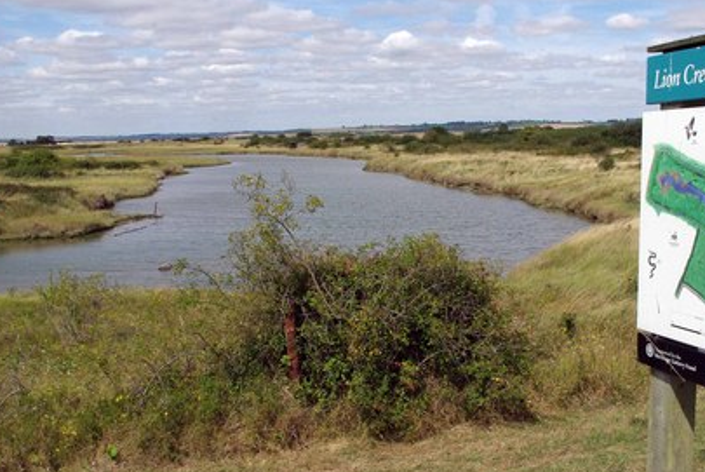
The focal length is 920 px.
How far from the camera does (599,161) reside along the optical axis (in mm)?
69452

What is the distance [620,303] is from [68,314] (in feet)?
32.9

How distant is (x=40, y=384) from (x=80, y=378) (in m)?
0.39

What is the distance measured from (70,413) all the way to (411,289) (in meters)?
3.74

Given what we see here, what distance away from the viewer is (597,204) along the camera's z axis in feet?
151

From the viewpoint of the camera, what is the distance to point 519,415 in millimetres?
10285

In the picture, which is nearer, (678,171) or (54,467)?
(678,171)

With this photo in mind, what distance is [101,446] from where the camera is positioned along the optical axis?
356 inches

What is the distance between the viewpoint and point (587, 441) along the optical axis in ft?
30.1

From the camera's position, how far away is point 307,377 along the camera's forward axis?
9.97 m

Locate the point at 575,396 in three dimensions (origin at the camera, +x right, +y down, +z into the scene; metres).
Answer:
(2.65, 1.91, 10.80)

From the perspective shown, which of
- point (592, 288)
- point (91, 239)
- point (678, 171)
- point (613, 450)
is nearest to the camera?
point (678, 171)

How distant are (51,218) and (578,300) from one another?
35899 mm

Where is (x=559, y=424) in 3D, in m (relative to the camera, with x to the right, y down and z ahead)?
(2.29, 2.08, 10.06)

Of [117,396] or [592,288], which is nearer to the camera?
[117,396]

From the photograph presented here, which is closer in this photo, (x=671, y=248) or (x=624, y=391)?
(x=671, y=248)

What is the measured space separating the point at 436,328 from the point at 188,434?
2810 mm

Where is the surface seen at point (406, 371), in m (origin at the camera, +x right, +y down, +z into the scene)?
(0.58, 1.45, 9.80)

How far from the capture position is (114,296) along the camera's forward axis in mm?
17015

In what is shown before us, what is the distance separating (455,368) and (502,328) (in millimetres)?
770

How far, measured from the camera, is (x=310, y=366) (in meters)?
9.97

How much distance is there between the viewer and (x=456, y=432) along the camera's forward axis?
385 inches

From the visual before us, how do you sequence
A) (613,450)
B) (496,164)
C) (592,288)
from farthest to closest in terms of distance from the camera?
1. (496,164)
2. (592,288)
3. (613,450)
